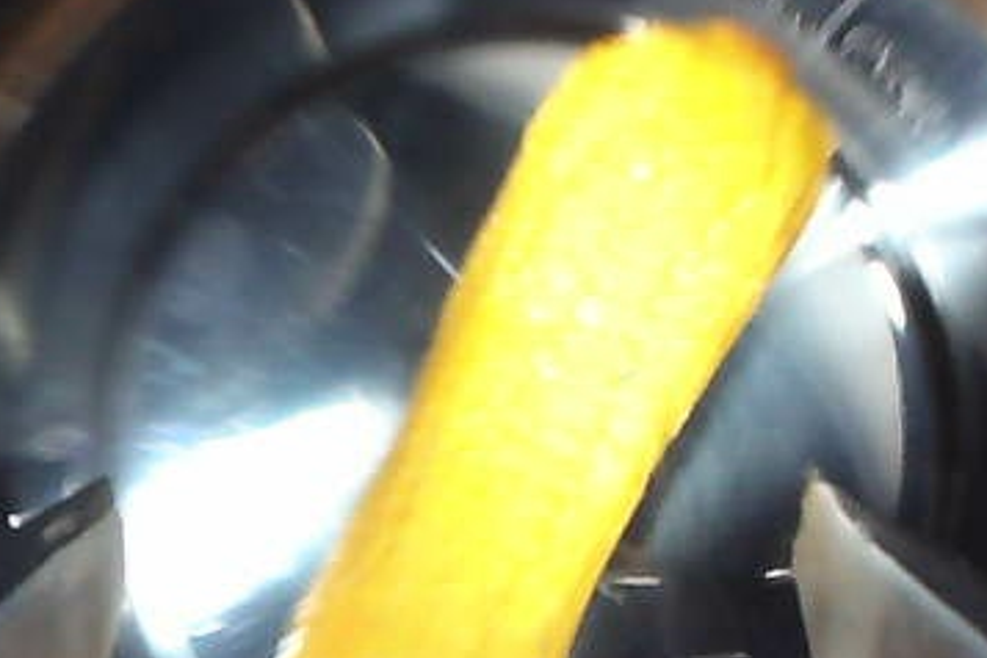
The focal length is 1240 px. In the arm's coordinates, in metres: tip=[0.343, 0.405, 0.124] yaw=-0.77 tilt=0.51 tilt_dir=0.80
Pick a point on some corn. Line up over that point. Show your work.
Corn: pixel (526, 471)
Spot straight below the gripper: (462, 505)
Offset right in the picture ~ 0.007 m
Offset up in the picture ~ 0.004 m
Picture right, in the arm's axes = (cos(yaw), sin(yaw)) = (cos(-0.77), sin(-0.77)) = (0.718, -0.696)
Picture up, in the arm's axes = (-sin(yaw), cos(yaw)) = (0.696, 0.718)
Move = offset right * picture right + offset up * picture up = 0.007 * (0.718, -0.696) + 0.004 * (0.696, 0.718) = (0.008, -0.002) m
New position = tip + move = (0.343, 0.405) + (0.008, -0.002) = (0.351, 0.403) m
Distance to move = sqrt(0.008**2 + (-0.002)**2) = 0.008 m
Already lined up (within 0.02 m)? 0.008 < 0.02, so yes
